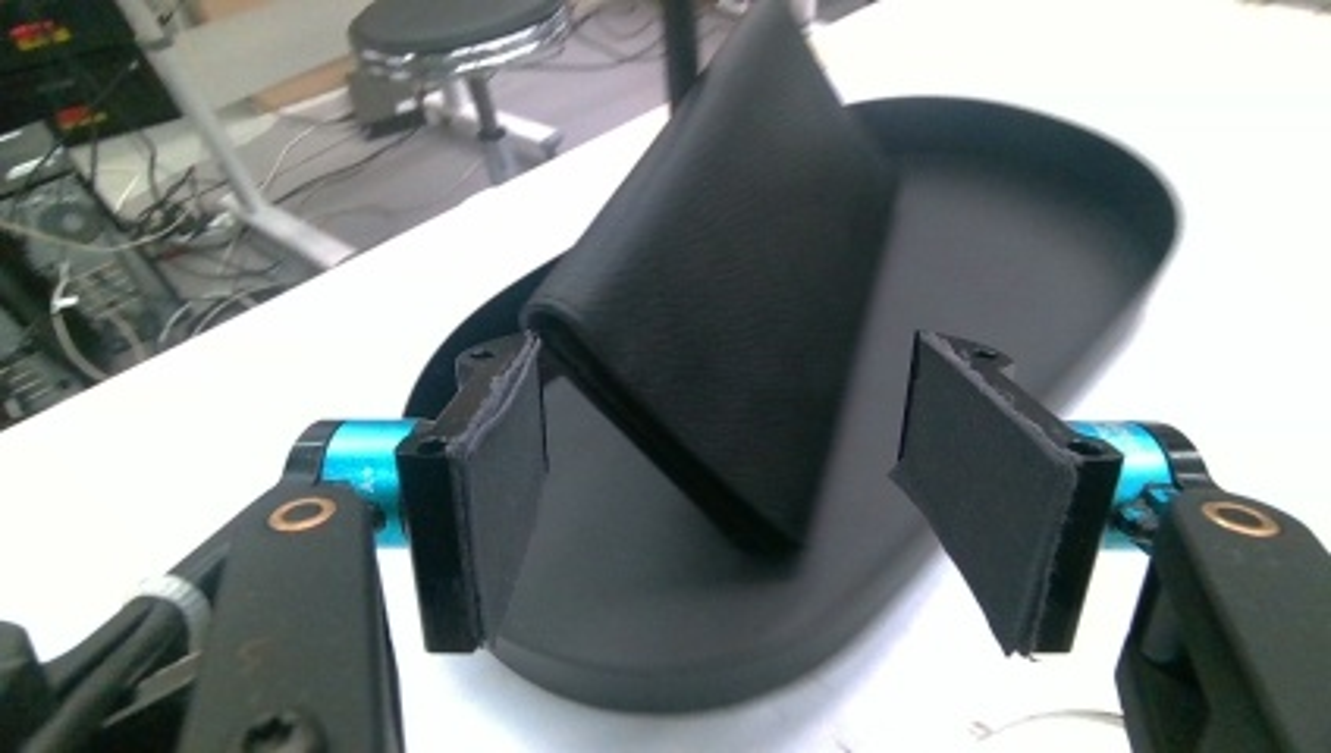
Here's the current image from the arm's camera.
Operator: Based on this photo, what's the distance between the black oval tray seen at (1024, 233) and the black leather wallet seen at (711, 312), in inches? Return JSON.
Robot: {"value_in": 6.8}
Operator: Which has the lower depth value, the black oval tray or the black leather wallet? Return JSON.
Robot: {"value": "black leather wallet"}
